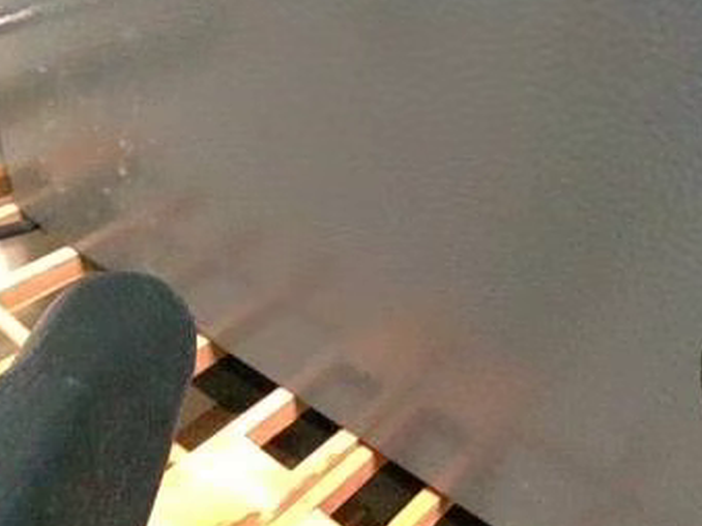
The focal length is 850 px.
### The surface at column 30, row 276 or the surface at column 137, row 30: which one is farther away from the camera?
the surface at column 30, row 276

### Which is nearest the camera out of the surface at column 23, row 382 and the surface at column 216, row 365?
the surface at column 23, row 382

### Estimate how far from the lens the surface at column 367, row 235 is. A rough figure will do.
approx. 25 centimeters

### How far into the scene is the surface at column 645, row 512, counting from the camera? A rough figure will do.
approx. 23 centimeters

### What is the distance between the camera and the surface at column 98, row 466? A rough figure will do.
approx. 7 centimeters

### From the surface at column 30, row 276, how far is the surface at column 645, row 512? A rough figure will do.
approx. 28 centimeters

